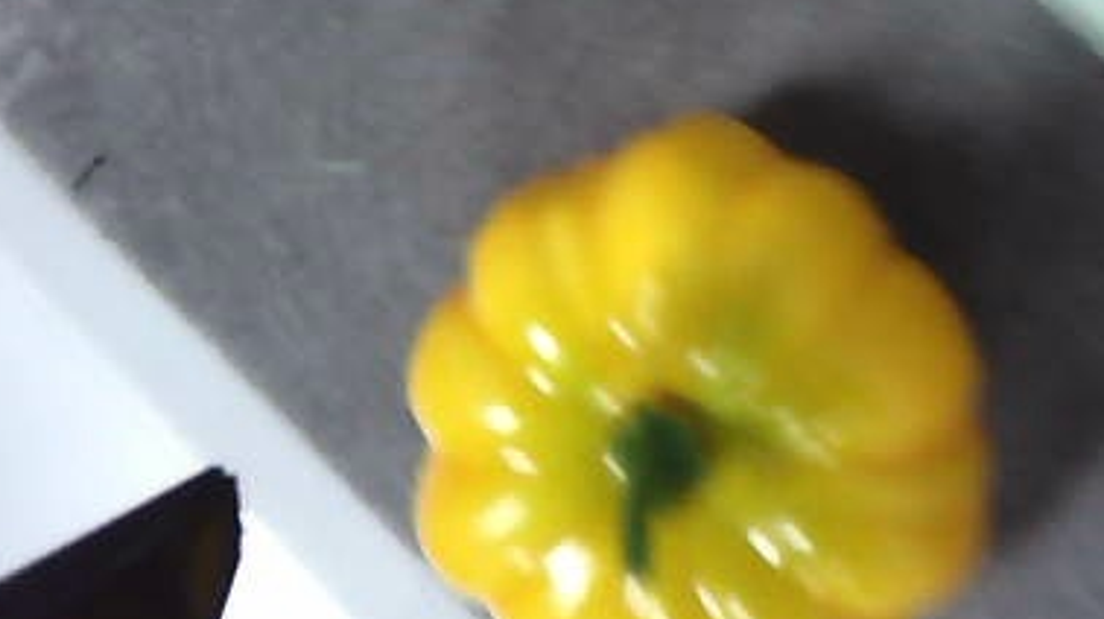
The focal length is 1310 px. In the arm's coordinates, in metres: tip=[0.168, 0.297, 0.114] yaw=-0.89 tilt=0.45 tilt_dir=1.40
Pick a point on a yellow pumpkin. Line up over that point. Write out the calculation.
Yellow pumpkin: pixel (702, 427)
Where the gripper would land: (835, 417)
Offset right in the picture ≈ -0.018 m
Offset up in the picture ≈ -0.003 m
Picture right, in the arm's axes = (cos(yaw), sin(yaw)) = (cos(-0.89), sin(-0.89)) = (0.629, -0.777)
Picture up, in the arm's axes = (-sin(yaw), cos(yaw)) = (0.777, 0.629)
Move = offset right × picture right + offset up × picture up = -0.018 × (0.629, -0.777) + (-0.003) × (0.777, 0.629) = (-0.014, 0.012) m
Target = tip + move = (0.168, 0.297) + (-0.014, 0.012) = (0.154, 0.309) m
Distance to move = √((-0.014)² + 0.012²) = 0.018 m
Lined up before moving (within 0.02 m)? 0.018 < 0.02, so yes
